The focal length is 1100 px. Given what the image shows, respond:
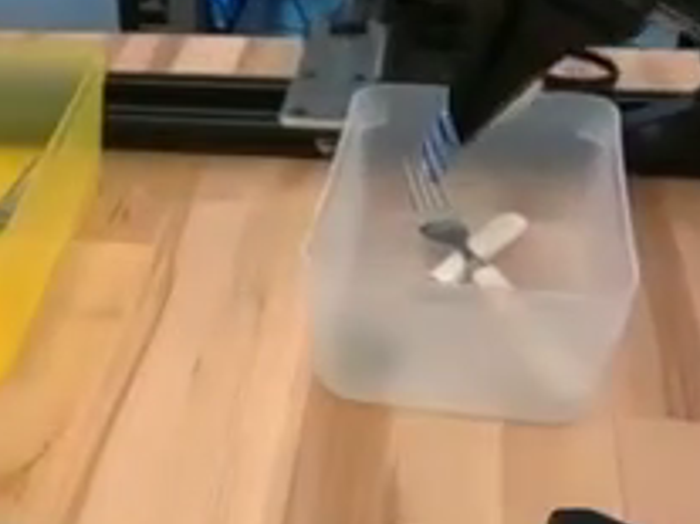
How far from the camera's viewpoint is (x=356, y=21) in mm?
760

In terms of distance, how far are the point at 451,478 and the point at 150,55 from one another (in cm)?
44.7

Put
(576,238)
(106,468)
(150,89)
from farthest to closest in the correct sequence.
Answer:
(150,89) → (576,238) → (106,468)

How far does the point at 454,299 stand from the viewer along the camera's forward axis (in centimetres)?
42.6

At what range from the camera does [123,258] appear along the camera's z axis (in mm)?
551

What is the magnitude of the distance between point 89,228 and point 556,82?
0.31m

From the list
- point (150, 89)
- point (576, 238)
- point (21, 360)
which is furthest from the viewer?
point (150, 89)

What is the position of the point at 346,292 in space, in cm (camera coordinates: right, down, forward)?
(-0.3, 1.2, 43.3)

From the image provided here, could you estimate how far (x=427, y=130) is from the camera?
577 mm

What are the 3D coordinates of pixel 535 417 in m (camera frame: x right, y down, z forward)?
(0.073, 0.063, 0.456)

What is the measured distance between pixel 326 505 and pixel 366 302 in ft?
0.26

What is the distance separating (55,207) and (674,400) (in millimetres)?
294

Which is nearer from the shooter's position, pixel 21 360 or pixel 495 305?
pixel 495 305

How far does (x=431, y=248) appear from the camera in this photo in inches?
21.50

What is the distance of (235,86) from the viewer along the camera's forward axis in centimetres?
69.2

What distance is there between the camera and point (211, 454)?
0.43 meters

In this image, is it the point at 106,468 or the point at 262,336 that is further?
the point at 262,336

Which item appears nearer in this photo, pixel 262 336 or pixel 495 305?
pixel 495 305

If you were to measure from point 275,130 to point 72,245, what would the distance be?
148mm

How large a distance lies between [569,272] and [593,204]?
0.03m

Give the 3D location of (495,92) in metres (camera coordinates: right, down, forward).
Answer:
(0.051, -0.061, 0.427)

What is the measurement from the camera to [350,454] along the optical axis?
435 mm

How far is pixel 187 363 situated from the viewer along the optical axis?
18.90 inches
